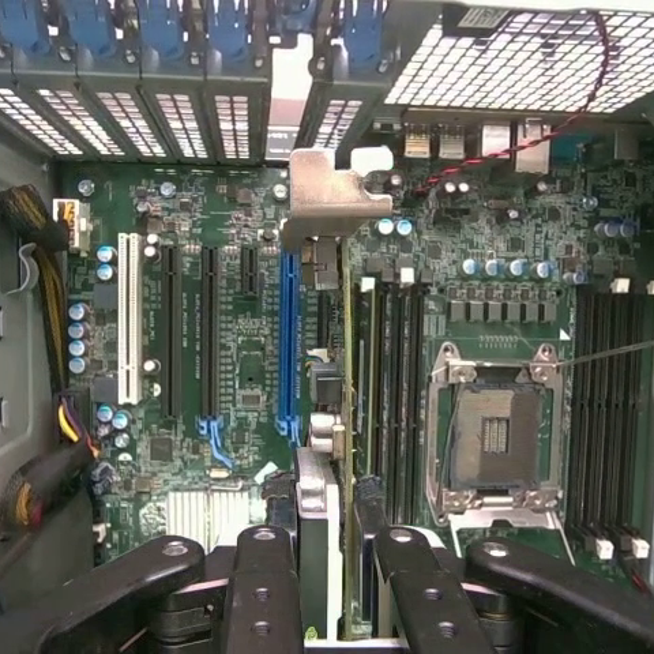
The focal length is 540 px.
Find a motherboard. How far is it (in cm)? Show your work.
Location: (190, 299)
Opposite edges: (69, 362), (577, 346)
Span in the image = √((577 - 69)² + (362 - 346)²) = 508 px
Actual span ≈ 27.4 cm
Distance = focal length · actual span / span in the image = 540 · 27.4 / 508 = 29.1 cm
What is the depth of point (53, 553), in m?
0.219
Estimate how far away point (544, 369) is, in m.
0.291
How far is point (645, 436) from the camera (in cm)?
30.3
